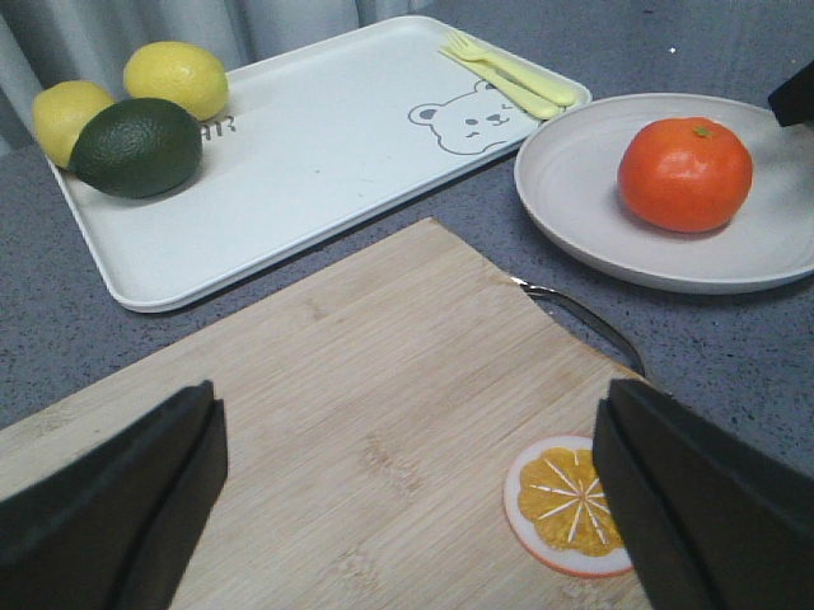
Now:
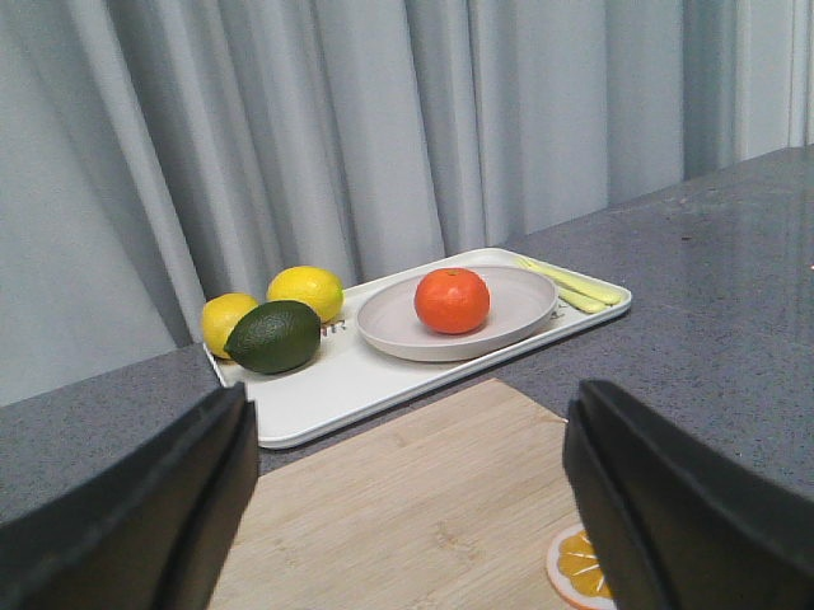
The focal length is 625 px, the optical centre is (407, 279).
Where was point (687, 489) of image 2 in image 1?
on the gripper
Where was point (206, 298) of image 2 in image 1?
[39, 81]
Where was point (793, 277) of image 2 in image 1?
[770, 74]
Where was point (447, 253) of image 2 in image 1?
[361, 20]
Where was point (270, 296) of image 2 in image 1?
[127, 85]
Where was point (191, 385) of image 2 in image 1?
[34, 209]
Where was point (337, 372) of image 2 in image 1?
[228, 198]
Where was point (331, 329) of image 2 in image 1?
[215, 130]
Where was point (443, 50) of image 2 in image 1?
out of view
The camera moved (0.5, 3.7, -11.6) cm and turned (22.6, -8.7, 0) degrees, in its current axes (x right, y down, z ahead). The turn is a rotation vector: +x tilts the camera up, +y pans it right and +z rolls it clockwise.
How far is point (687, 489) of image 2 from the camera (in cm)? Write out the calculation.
In image 1: it moves with the camera, so can't triangulate
Depth by eye ≈ 7.5 cm
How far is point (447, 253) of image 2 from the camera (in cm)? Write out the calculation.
In image 1: (361, 20)
Lens distortion: small
Without the rotation = (361, 20) rotated by (-22.6, 8.7, 0) degrees = (457, 280)
Disparity in y = 280 − 253 = 27 px
Pixels from centre = 280 − 279 = 1 px
Depth = (focal length × move down − pixels from centre × move ahead) / disparity = (625 × 3.7 − 1 × (-11.6)) / 27 = (2312.5 − (-11.6)) / 27 = 2324.1 / 27 = 86.1 cm
